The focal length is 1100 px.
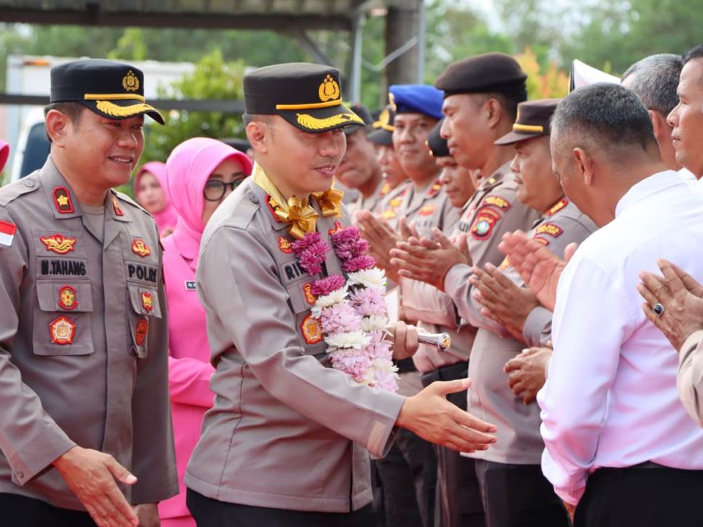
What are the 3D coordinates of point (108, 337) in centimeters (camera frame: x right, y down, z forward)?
(-87, 26, 392)

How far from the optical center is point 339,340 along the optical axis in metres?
3.76

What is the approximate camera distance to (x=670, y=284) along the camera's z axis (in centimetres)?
309

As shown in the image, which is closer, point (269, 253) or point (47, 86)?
point (269, 253)

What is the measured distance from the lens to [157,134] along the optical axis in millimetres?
14786

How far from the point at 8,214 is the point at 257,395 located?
106 centimetres

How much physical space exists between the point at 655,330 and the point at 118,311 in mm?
1876

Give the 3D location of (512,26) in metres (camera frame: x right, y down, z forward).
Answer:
(8.72, -12.84, 59.50)

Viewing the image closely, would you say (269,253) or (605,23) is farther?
(605,23)

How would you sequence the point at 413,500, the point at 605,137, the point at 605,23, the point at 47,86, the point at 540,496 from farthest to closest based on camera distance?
the point at 605,23 → the point at 47,86 → the point at 413,500 → the point at 540,496 → the point at 605,137

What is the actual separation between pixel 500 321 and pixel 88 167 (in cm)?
184

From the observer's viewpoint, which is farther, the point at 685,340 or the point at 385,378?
the point at 385,378

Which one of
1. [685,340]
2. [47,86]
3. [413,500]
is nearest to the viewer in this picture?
[685,340]

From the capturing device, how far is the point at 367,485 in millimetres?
3884

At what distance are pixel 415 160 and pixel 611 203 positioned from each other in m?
3.78

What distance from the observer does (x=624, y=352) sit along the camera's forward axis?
11.3ft

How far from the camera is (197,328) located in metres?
5.10

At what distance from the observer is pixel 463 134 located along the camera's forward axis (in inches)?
237

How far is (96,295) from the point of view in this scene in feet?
12.9

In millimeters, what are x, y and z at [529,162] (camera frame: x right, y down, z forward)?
(839, -477, 5186)

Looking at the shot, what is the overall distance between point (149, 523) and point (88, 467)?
2.84 ft

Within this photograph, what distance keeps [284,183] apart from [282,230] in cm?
18

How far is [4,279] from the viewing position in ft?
12.1
